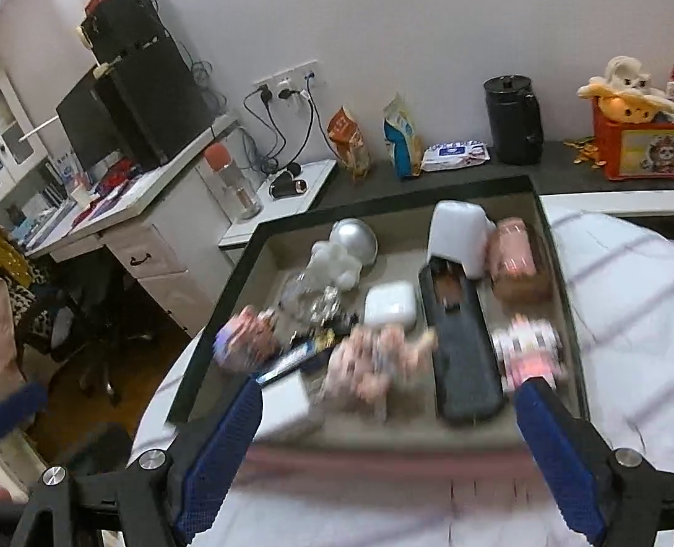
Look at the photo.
Of pixel (369, 242) and pixel (306, 132), which lies nearer to the camera?
Answer: Pixel (369, 242)
depth of pixel (425, 398)
Give it in centimeters.
Answer: Roughly 24.8 cm
Which is the closer of the two, pixel (138, 140) or pixel (114, 178)?
Answer: Pixel (138, 140)
What is the distance between pixel (138, 140) and pixel (114, 178), measured point to point in centimeters?
Answer: Roughly 34.2 cm
Pixel (403, 81) is how far from the camera in centimeters?
Answer: Roughly 100.2 cm
Distance of pixel (369, 242) relative to pixel (553, 31) in centimeters?
Answer: Roughly 89.0 cm
Report the depth value at pixel (553, 31). Give it in centimeters.
Answer: Roughly 73.6 cm
